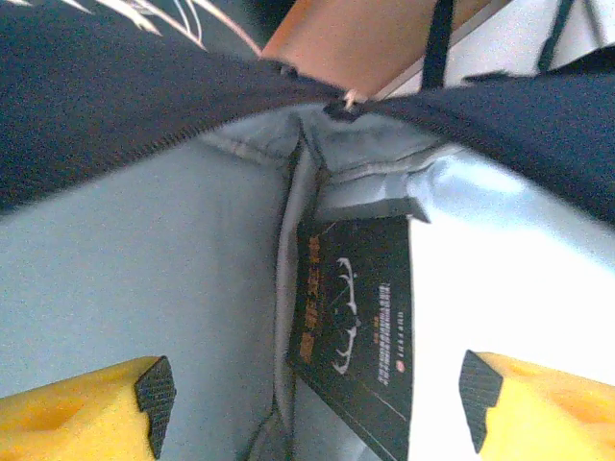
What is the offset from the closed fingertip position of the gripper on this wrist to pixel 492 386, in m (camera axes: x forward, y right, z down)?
(-0.016, 0.036, -0.003)

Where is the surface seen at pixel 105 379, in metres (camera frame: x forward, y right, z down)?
(0.076, -0.041, 0.030)

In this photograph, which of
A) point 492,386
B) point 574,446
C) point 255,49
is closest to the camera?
point 574,446

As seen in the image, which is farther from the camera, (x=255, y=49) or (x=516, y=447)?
(x=255, y=49)

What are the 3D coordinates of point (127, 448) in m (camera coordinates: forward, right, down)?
(0.073, -0.035, 0.041)

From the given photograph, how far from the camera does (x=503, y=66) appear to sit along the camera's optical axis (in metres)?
0.258

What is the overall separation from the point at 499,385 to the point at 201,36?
33.3 centimetres

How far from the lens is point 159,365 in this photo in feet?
0.285

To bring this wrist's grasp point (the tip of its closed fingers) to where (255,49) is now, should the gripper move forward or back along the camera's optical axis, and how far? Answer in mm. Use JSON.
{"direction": "forward", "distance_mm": 237}

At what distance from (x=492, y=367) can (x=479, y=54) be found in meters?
0.267

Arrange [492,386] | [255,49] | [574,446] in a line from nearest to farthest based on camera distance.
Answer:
[574,446], [492,386], [255,49]

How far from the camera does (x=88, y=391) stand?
72mm

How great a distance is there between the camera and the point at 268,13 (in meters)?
0.294

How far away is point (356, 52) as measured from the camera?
1.072ft

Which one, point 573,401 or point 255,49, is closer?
point 573,401

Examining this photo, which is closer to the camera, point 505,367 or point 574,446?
point 574,446

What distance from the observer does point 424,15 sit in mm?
288

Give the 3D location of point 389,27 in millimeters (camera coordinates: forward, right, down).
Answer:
(300, 66, -165)

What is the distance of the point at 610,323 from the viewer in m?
0.131

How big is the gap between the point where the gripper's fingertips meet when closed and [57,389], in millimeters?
55

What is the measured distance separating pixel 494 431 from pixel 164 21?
338 millimetres

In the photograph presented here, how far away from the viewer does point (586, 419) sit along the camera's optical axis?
0.067m

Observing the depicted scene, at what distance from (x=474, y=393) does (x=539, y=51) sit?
0.241 m

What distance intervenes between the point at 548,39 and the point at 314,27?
0.167 m

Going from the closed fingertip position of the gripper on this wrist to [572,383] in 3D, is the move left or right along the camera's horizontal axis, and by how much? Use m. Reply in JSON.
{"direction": "right", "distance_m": 0.048}

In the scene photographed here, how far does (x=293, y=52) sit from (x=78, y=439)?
0.333 meters

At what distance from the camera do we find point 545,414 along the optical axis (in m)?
0.062
